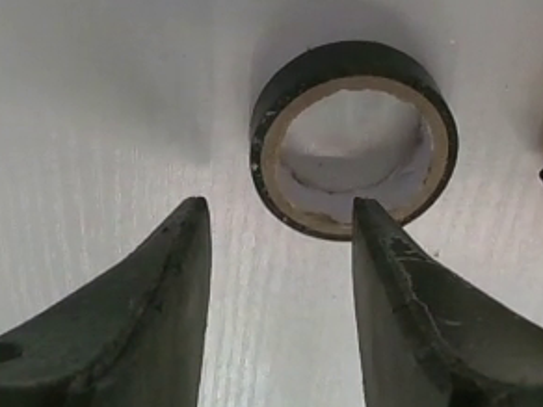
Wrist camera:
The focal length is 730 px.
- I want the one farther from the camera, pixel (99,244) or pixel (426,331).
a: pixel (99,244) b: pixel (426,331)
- a
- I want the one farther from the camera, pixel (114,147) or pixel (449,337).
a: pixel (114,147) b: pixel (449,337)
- a
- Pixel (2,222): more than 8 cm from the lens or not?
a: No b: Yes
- b
